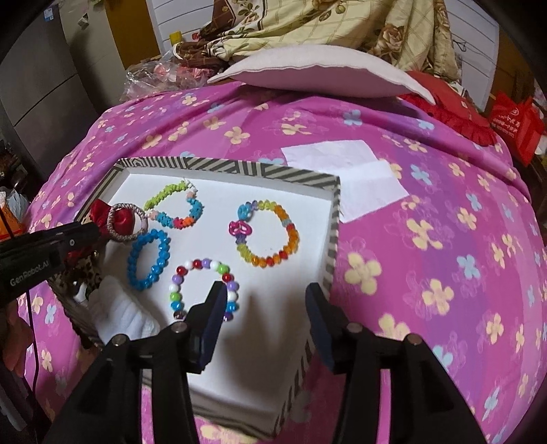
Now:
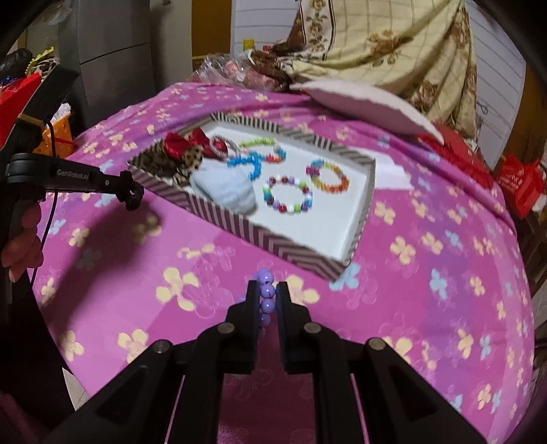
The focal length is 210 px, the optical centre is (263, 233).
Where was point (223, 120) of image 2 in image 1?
[130, 165]
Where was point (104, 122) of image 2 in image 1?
[45, 186]
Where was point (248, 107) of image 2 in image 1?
[166, 126]
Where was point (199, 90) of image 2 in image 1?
[126, 113]
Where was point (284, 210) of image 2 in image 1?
hidden
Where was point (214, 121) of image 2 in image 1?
[121, 170]
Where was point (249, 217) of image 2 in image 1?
hidden
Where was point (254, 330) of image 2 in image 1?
on the gripper
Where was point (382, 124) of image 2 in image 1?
[346, 93]
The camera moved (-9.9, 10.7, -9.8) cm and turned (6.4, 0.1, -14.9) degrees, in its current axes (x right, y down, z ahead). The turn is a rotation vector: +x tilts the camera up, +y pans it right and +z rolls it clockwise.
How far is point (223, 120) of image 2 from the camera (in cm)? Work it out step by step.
In image 1: (130, 165)
Lens distortion: too large to triangulate
Depth by eye ≈ 38.6 cm
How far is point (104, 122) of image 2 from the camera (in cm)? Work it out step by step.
In image 1: (45, 186)
Lens distortion: too large to triangulate
Depth by eye ≈ 52.2 cm
